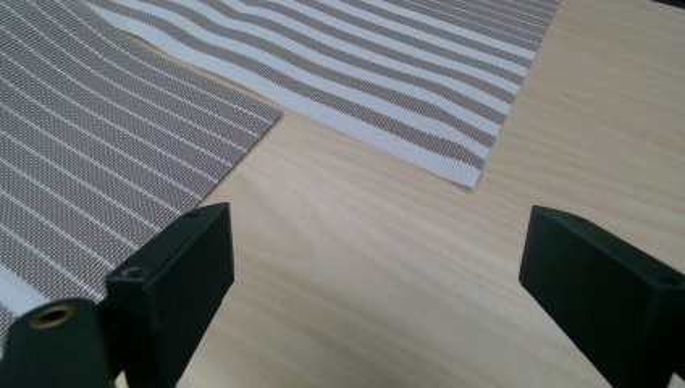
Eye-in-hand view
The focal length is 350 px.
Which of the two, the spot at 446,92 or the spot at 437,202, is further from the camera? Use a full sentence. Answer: Between the spot at 446,92 and the spot at 437,202, the greater distance from the camera belongs to the spot at 446,92.
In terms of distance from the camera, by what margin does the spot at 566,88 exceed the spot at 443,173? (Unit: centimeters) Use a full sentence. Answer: The additional distance from the camera to the spot at 566,88, beyond the spot at 443,173, is 4.7 centimeters.
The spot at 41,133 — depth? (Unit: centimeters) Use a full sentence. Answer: The depth of the spot at 41,133 is 21.2 centimeters.
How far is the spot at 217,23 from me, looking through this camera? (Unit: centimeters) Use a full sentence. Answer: In this image, the depth of the spot at 217,23 is roughly 28.4 centimeters.
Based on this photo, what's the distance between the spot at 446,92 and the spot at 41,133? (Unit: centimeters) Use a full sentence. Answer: Measured in 3D, the distance from the spot at 446,92 to the spot at 41,133 is 25.9 centimeters.
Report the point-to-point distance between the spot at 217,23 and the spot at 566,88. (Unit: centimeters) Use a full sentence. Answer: As the crow flies, the spot at 217,23 to the spot at 566,88 is 27.2 centimeters.
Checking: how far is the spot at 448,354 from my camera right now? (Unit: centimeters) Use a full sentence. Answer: In this image, the depth of the spot at 448,354 is roughly 15.2 centimeters.
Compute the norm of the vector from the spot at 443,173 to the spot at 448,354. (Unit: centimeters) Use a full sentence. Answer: The actual distance between the spot at 443,173 and the spot at 448,354 is close to 9.8 centimeters.
